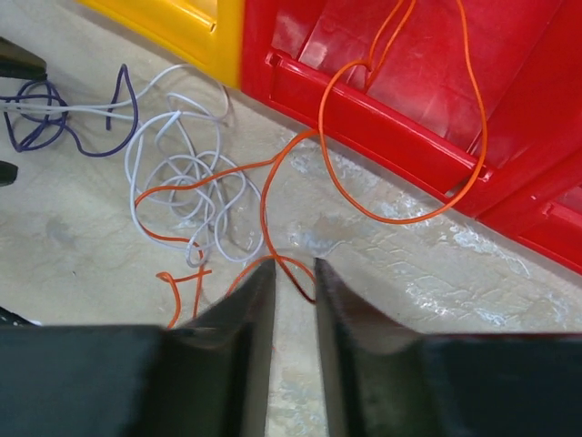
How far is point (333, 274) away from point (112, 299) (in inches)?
6.68

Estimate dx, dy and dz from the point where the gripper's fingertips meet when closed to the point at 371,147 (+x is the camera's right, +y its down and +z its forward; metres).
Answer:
(0.033, -0.051, 0.004)

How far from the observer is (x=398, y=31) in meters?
0.171

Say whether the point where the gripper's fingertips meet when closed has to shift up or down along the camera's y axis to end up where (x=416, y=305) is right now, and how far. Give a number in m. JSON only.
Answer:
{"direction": "down", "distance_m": 0.027}

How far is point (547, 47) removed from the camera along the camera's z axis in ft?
0.478

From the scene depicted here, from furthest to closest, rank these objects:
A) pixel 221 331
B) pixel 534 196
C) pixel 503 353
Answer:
pixel 534 196
pixel 221 331
pixel 503 353

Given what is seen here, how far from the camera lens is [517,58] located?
0.541 ft

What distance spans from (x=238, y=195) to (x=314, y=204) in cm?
4.3

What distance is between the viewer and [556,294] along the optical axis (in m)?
0.186

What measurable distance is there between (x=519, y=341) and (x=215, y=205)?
187 millimetres

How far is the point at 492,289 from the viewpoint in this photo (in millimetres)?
190

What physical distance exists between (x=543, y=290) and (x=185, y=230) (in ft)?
0.654

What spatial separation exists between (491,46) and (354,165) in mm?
84

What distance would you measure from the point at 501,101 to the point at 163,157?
17.9cm

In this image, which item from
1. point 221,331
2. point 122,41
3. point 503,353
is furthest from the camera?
point 122,41

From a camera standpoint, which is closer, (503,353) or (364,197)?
(503,353)

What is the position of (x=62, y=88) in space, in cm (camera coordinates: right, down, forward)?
(-13.9, -7.9, 20.8)

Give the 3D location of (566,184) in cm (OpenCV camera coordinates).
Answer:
(9.1, -1.3, 12.0)

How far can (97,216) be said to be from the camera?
0.218m

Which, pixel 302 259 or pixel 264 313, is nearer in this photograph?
pixel 264 313

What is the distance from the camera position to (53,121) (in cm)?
21.2

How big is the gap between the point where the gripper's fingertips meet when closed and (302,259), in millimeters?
54

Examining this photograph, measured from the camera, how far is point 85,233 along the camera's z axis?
221mm

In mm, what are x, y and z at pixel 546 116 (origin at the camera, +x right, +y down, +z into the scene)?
(82, -35, 117)

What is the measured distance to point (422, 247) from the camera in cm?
19.2

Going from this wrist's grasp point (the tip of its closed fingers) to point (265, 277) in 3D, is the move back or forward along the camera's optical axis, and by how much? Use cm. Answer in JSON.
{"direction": "back", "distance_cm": 3.2}

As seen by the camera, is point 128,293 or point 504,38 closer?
point 504,38
